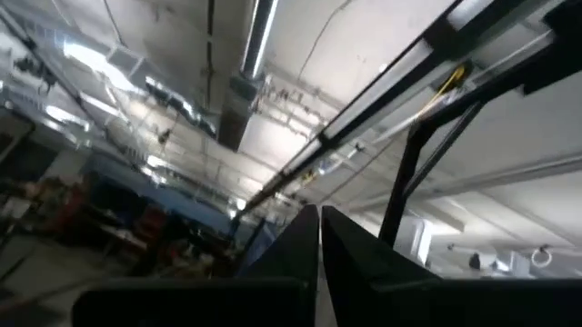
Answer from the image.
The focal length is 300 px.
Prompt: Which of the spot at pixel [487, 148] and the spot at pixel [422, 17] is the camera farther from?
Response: That's the spot at pixel [487, 148].

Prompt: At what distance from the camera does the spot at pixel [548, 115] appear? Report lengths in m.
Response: 1.16 m, roughly.

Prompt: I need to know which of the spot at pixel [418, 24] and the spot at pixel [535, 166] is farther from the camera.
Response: That would be the spot at pixel [535, 166].

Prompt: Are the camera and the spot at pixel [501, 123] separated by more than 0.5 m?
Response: yes

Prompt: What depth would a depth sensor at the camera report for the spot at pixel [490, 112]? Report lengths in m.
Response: 1.26 m.

